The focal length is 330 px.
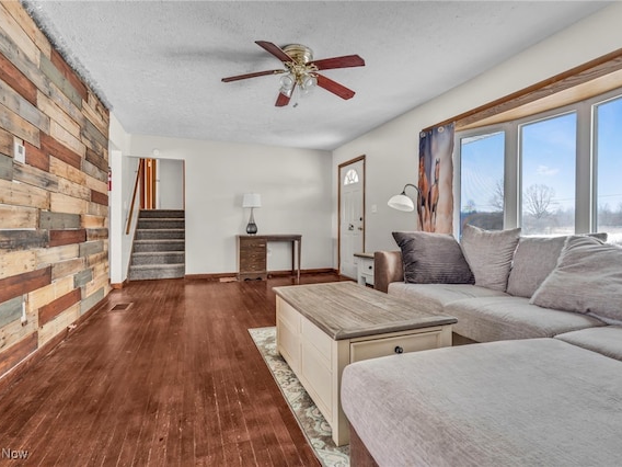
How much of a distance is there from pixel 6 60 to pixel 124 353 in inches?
80.0

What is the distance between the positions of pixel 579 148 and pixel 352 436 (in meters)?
2.96

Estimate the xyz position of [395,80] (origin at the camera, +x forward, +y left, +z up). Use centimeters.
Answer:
(338, -87, 156)

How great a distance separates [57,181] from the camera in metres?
2.71

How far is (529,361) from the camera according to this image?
113cm

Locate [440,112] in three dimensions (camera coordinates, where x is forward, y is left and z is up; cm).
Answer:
(374, -147, 137)

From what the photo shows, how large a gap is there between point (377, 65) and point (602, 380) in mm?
2892

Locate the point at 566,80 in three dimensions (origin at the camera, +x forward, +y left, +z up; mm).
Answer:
(2494, -1949, 1164)

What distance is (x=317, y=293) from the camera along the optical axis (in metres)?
2.27

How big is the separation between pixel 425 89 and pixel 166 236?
507 centimetres

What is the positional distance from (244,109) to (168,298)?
105 inches

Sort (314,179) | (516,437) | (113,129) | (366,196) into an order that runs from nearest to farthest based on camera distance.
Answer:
(516,437) < (113,129) < (366,196) < (314,179)

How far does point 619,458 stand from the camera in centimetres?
64

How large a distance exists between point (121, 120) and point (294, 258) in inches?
142

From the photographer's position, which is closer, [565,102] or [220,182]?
[565,102]

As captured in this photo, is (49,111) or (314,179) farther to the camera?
(314,179)

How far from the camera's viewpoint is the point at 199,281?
5.79m

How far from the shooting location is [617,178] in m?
2.49

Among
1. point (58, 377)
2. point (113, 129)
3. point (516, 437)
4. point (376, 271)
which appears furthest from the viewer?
point (113, 129)

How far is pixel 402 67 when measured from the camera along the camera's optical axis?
3096 mm

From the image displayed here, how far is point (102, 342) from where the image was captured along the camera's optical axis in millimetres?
2738

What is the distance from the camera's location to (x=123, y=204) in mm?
5050

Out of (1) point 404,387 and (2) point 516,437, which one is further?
(1) point 404,387
